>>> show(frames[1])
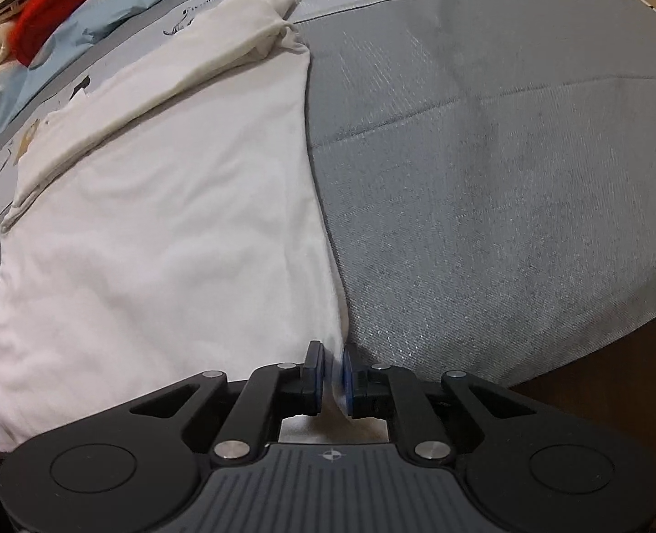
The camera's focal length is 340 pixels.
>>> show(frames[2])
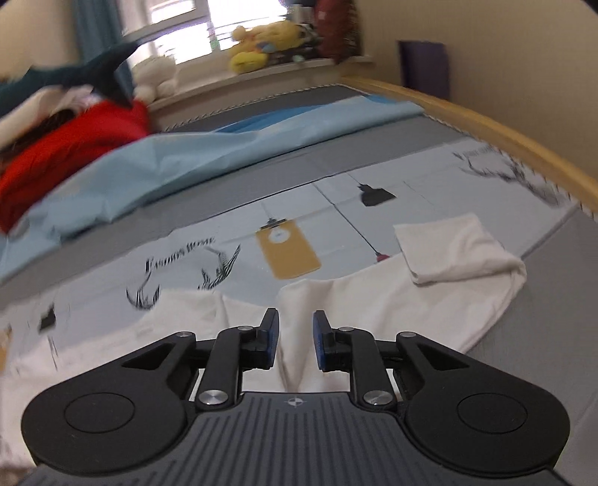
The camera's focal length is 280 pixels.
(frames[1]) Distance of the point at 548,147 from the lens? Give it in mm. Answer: 181
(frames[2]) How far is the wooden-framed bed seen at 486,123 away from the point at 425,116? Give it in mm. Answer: 203
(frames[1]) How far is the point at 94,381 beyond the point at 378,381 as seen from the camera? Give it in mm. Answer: 100
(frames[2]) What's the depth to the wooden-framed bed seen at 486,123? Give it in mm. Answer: 498
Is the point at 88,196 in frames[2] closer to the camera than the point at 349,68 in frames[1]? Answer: Nope
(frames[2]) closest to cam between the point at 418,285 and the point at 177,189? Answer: point at 418,285
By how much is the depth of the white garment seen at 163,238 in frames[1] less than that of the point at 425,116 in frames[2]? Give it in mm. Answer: 438
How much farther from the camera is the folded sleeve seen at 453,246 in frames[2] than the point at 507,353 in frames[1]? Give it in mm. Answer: 159
